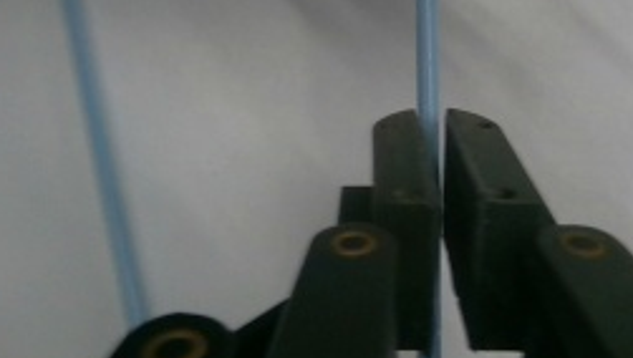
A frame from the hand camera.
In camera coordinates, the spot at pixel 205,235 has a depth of 15.0 cm.
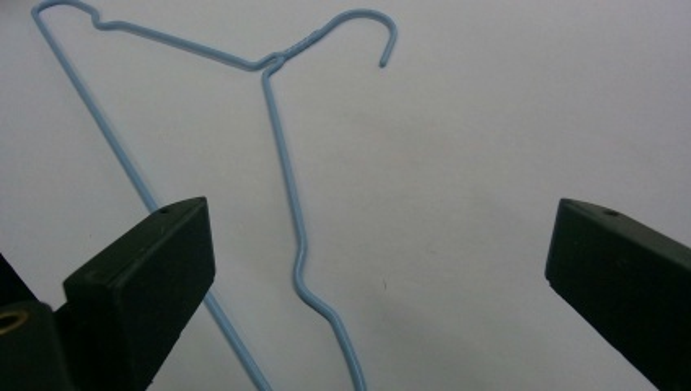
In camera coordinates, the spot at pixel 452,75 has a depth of 22.5 cm.
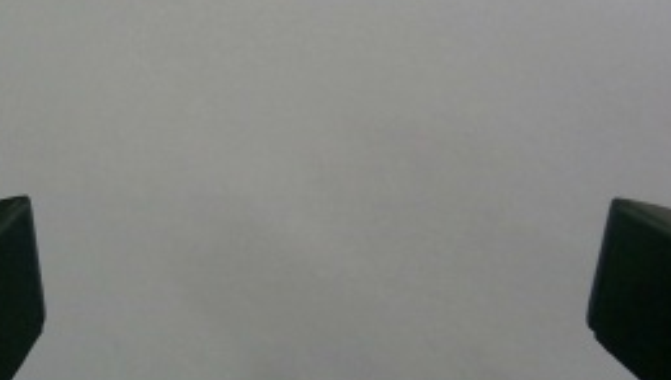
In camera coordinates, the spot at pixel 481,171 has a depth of 23.9 cm.
